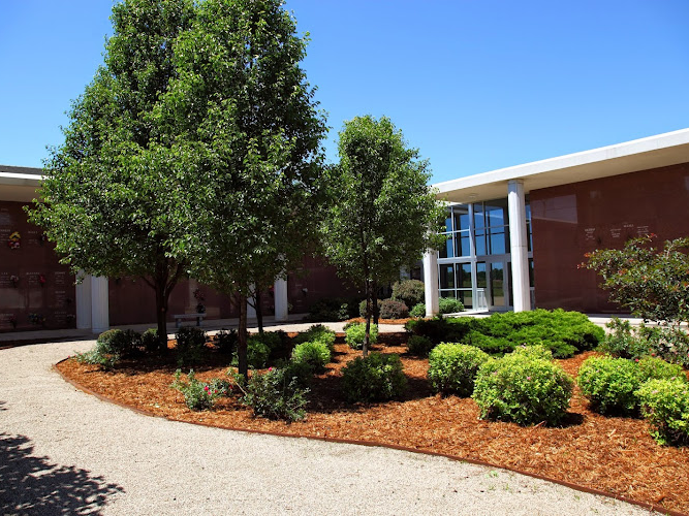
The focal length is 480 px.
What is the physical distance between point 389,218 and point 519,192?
10.6 metres

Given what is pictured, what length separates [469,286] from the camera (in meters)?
23.8

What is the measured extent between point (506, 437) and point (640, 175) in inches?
609

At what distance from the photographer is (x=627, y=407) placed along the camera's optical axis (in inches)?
228

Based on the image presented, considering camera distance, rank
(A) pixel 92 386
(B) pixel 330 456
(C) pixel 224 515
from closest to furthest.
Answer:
(C) pixel 224 515 → (B) pixel 330 456 → (A) pixel 92 386

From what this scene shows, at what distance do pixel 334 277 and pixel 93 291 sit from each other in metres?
11.6

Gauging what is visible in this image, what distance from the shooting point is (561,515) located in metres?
3.61

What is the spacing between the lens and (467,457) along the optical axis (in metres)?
4.70

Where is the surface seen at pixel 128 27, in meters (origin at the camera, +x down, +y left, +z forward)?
(-4.96, 4.64, 10.16)

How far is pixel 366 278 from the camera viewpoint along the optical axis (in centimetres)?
952

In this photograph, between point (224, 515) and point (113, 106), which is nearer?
point (224, 515)

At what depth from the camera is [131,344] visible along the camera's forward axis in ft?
37.3

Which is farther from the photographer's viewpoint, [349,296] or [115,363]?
[349,296]

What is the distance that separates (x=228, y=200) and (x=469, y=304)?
64.6 feet

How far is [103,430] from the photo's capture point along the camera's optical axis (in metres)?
5.74

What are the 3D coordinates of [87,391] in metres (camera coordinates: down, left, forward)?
(2.24, 4.30, 7.89)

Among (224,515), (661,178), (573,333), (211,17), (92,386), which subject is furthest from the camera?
(661,178)

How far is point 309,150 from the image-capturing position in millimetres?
7350

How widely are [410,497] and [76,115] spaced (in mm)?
10810

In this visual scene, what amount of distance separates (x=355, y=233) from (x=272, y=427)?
175 inches

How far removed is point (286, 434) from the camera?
5488 millimetres

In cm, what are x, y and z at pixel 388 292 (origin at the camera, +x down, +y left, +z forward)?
(192, -246, 2642)
